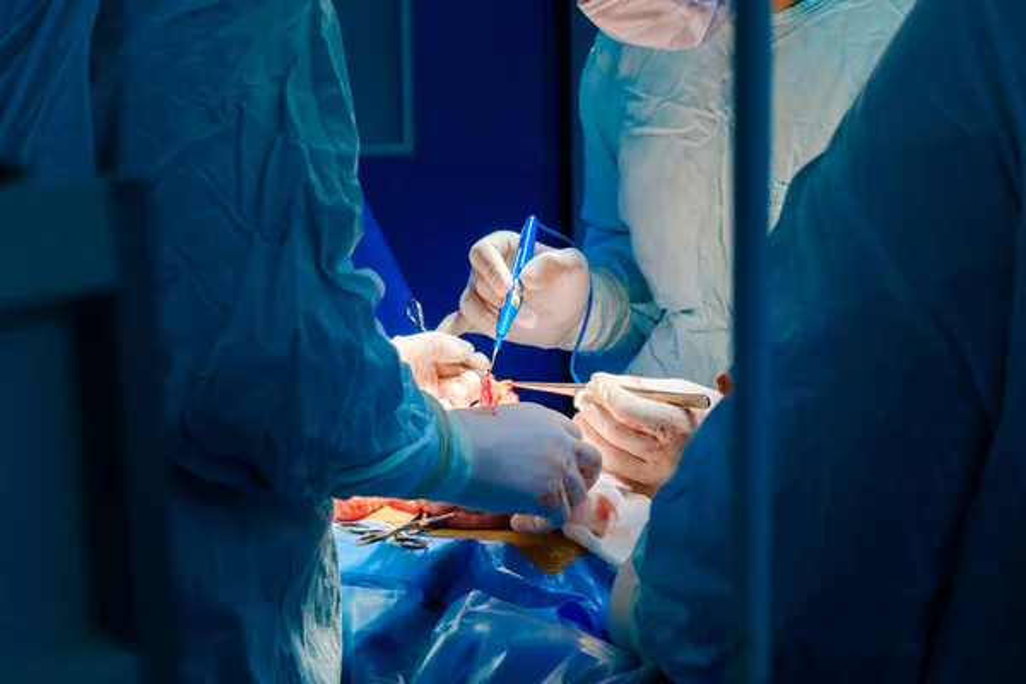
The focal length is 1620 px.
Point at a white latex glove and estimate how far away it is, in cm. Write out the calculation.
Position in the image: (539, 293)
Edge pixels: (465, 289), (587, 298)
Size in pixels = √((587 − 465)² + (298 − 289)²) = 122 px
Real size ≈ 14.3 cm
Distance = focal length × real size / size in pixels = 1620 × 14.3 / 122 = 189.9 cm
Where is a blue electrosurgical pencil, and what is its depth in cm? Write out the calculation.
Position in the image: (517, 284)
Edge pixels: (493, 366), (534, 216)
Size in pixels = √((534 − 493)² + (366 − 216)²) = 156 px
Real size ≈ 17.6 cm
Distance = focal length × real size / size in pixels = 1620 × 17.6 / 156 = 182.8 cm
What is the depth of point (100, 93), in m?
1.210
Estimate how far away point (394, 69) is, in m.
1.856
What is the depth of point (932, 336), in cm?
115.8
